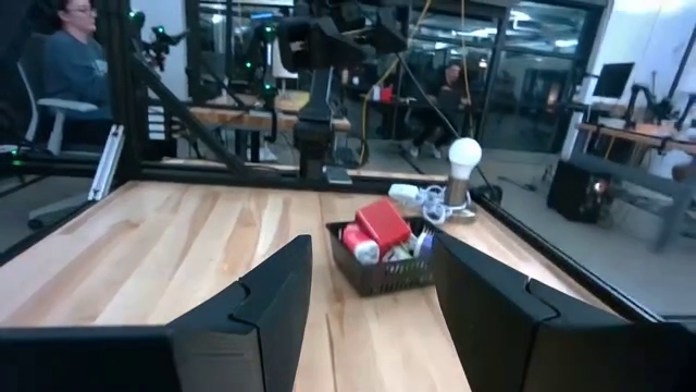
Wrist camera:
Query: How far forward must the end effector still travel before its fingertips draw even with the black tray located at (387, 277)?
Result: 250 millimeters
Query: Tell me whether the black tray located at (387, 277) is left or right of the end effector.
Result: right
